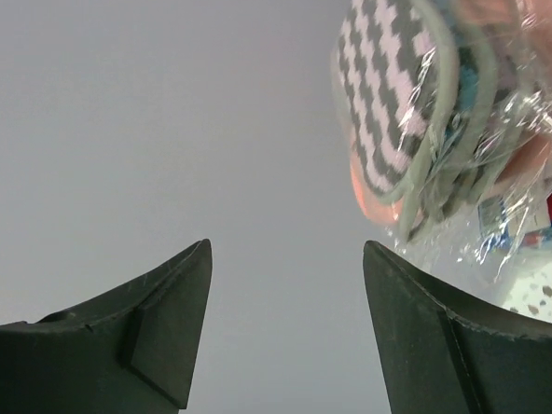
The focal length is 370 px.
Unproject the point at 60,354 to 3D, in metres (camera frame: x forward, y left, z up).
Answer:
(0.054, 0.031, -0.021)

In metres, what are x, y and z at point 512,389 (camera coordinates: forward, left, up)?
(0.054, -0.036, -0.028)

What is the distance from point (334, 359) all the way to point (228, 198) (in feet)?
1.168

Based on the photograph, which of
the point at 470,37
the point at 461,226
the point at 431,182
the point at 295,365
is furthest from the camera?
the point at 295,365

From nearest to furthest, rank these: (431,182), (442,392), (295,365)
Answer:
(442,392), (431,182), (295,365)

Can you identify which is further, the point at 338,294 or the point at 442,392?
the point at 338,294

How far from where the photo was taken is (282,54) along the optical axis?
1.381ft

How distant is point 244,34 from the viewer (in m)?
0.408

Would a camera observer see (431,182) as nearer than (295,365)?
Yes

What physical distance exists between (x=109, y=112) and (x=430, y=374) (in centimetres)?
44.4

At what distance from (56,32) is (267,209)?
1.021 ft

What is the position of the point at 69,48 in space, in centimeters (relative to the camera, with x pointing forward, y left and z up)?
(39.6, 22.1, 16.9)

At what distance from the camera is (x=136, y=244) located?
0.508 meters

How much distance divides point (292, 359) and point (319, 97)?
43.9 cm

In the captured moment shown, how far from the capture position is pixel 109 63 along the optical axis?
16.02 inches

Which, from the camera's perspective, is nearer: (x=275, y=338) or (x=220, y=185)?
(x=220, y=185)

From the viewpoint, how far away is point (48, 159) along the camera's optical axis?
1.468 ft

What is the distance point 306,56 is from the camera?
1.397ft

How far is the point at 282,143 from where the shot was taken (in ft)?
1.541

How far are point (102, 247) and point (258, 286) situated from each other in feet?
0.745

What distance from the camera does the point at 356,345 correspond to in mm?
628

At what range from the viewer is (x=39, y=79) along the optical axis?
406 mm

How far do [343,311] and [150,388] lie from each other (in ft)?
1.777
